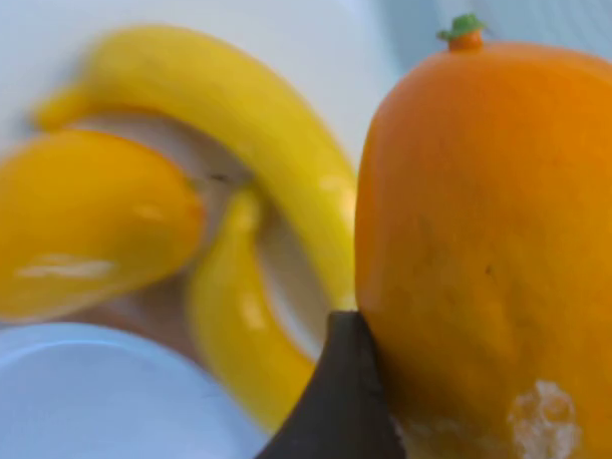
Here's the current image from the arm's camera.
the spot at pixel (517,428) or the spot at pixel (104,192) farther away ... the spot at pixel (104,192)
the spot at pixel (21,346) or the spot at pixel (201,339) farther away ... the spot at pixel (21,346)
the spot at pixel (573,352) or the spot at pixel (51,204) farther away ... the spot at pixel (51,204)
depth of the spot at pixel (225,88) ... 21.3 cm
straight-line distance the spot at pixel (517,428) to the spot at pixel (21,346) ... 24.6 cm
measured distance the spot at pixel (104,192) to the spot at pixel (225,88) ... 5.5 cm
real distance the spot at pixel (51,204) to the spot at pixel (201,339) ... 7.2 cm
